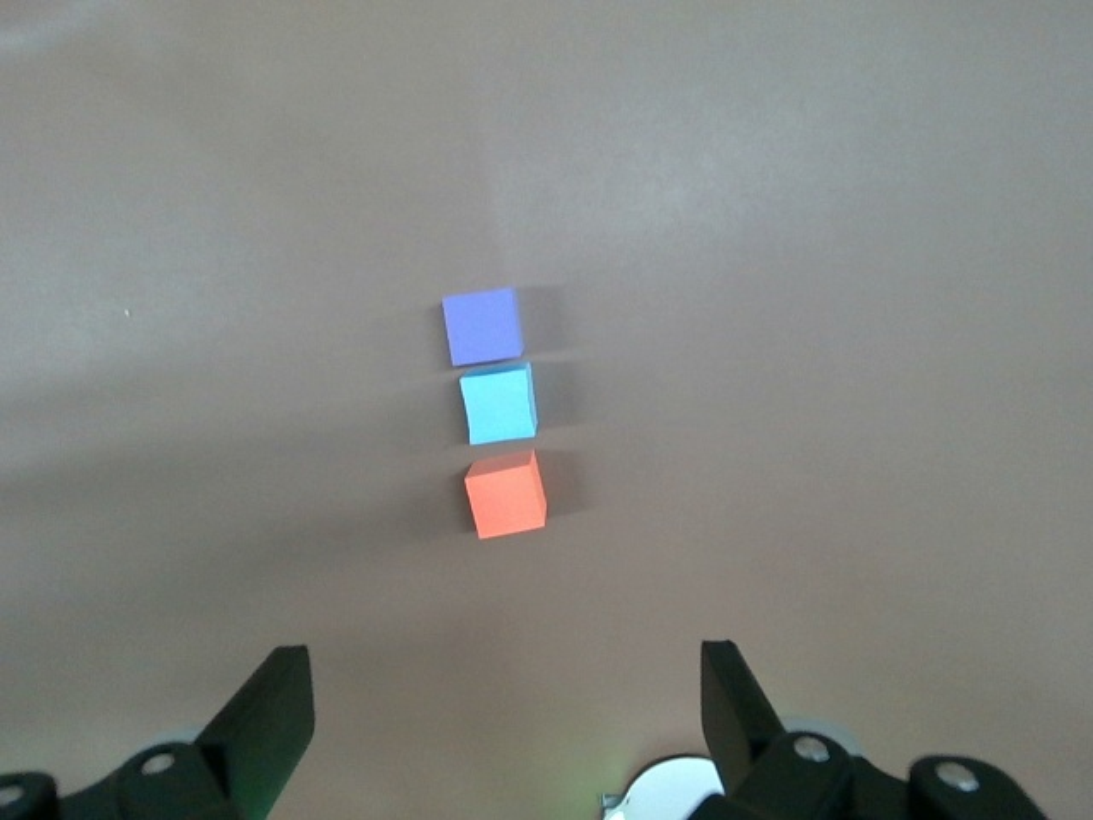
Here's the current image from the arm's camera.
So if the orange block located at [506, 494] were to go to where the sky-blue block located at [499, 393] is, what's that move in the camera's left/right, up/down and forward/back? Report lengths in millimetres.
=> left: 5 / up: 92 / back: 20
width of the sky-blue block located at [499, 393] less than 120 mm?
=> yes
